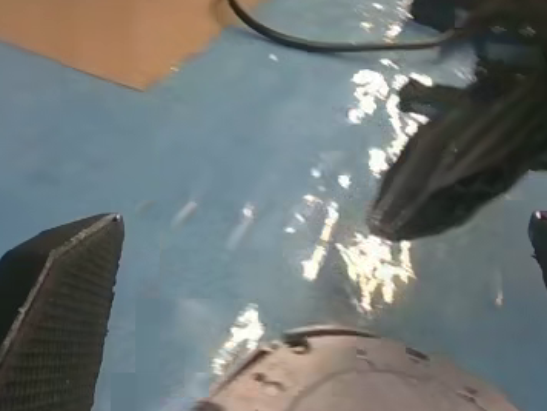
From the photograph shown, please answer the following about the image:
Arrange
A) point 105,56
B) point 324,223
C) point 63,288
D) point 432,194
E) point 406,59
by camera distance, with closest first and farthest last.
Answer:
point 63,288, point 432,194, point 324,223, point 105,56, point 406,59

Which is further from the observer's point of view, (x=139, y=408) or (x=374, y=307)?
(x=374, y=307)

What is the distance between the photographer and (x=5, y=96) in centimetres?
29.4

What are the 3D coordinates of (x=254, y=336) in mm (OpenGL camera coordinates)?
(-6, -45, -210)

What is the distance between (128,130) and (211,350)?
13.3cm

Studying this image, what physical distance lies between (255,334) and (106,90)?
0.563 feet

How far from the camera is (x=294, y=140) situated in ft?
1.035

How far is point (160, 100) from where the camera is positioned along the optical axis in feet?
1.046

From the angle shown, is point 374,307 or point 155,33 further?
point 155,33

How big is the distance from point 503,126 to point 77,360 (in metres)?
0.138

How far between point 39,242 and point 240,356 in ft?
0.420

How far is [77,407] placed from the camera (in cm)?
8.4

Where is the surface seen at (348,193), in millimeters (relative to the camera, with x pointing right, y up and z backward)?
(36, 6, -289)

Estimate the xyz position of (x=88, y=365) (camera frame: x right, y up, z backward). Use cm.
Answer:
(-2.7, -2.3, -8.9)

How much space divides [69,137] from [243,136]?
8.5cm

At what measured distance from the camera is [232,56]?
377 millimetres

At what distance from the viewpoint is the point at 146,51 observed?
36.0cm

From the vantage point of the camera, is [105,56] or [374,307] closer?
[374,307]

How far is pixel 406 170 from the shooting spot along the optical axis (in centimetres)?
17.5

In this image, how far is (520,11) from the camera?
190 millimetres

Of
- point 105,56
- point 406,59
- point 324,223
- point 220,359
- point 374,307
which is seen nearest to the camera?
point 220,359

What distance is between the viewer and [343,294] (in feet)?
0.769

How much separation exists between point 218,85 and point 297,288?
0.512 feet
